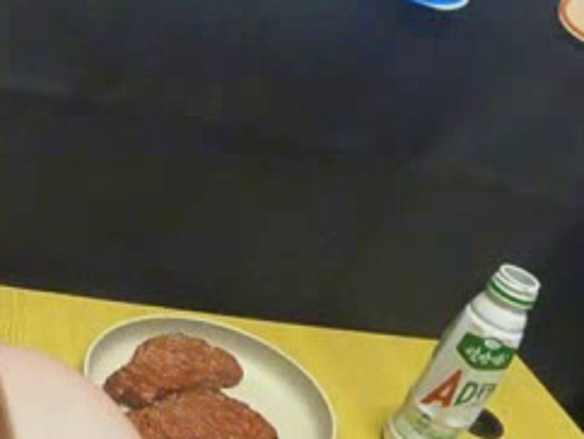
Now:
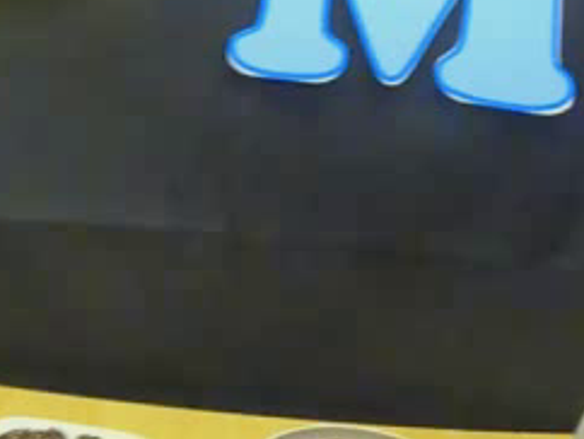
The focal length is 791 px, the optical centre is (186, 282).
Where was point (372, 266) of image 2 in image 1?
[223, 148]
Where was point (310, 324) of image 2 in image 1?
[148, 206]
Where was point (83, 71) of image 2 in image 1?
out of view
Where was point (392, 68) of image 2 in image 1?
out of view
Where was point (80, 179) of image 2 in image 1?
out of view
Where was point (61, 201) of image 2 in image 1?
out of view
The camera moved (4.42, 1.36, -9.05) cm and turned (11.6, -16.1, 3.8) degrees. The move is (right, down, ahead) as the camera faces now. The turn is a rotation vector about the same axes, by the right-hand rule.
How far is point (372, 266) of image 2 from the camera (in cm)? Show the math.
Same point in image 1: (223, 148)
Lens distortion: too large to triangulate
Depth by eye ≈ 81.3 cm
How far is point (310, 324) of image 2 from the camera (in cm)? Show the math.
Same point in image 1: (148, 206)
Lens distortion: too large to triangulate
Depth by eye ≈ 83.2 cm
